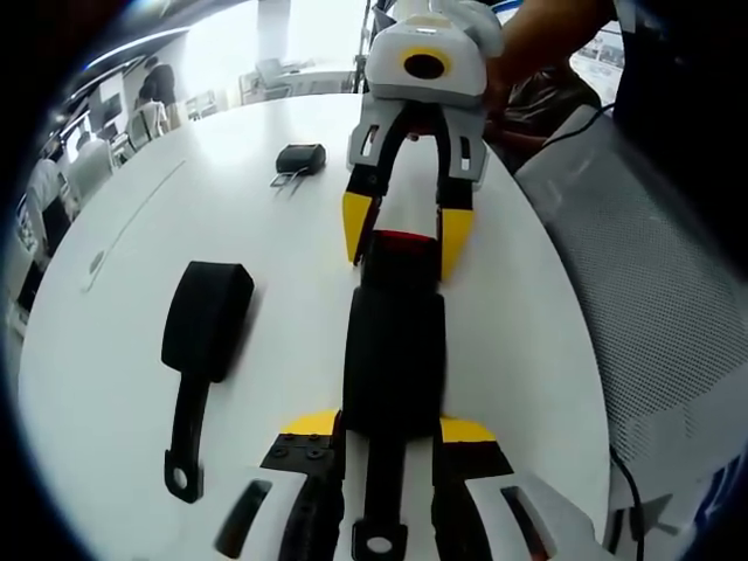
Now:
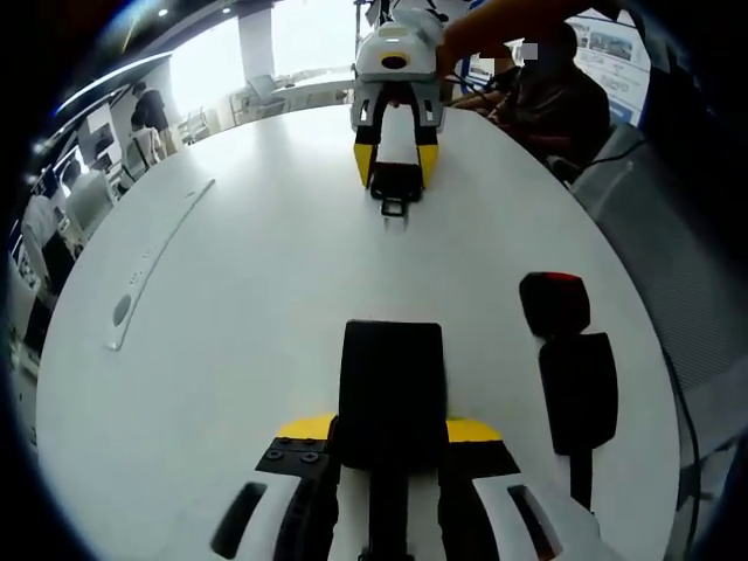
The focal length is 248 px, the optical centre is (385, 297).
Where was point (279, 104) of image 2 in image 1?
[284, 89]
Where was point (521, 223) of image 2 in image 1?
[423, 191]
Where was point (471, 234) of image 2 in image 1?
hidden
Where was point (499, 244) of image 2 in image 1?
[380, 206]
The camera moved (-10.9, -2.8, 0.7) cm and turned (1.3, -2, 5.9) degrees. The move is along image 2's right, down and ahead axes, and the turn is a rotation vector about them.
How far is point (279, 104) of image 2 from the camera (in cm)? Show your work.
In image 1: (284, 89)
Lens distortion: too large to triangulate
Estimated depth ≈ 151.4 cm
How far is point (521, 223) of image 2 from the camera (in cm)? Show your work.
In image 1: (423, 191)
Lens distortion: too large to triangulate
Estimated depth ≈ 22.5 cm
